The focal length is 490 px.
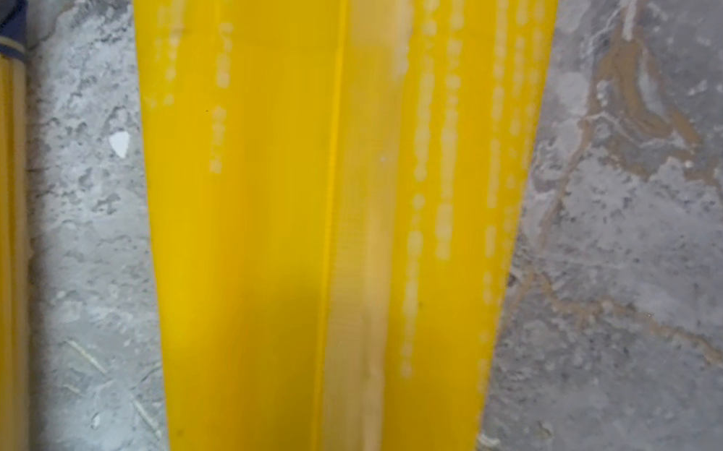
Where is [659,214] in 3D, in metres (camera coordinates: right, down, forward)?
(0.067, -0.002, 0.121)

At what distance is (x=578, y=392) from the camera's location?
118mm

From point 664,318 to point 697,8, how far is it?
0.222ft

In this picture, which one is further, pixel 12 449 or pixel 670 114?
pixel 670 114

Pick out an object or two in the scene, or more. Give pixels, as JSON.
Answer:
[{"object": "yellow-ended bag", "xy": [317, 154]}]

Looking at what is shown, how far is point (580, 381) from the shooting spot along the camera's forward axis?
0.388ft

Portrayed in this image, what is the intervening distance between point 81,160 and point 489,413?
113 mm

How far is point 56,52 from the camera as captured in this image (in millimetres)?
113

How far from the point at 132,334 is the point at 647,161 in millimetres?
127

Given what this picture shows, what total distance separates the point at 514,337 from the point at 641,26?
74 millimetres

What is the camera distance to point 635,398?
119mm

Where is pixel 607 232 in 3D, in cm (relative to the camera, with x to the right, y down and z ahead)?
(5.6, 0.2, 12.0)

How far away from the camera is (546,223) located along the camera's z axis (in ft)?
0.393

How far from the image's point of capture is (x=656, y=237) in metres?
0.121

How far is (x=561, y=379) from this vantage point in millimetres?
118

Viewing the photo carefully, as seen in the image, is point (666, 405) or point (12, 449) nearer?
point (12, 449)

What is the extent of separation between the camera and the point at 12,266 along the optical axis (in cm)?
10.1
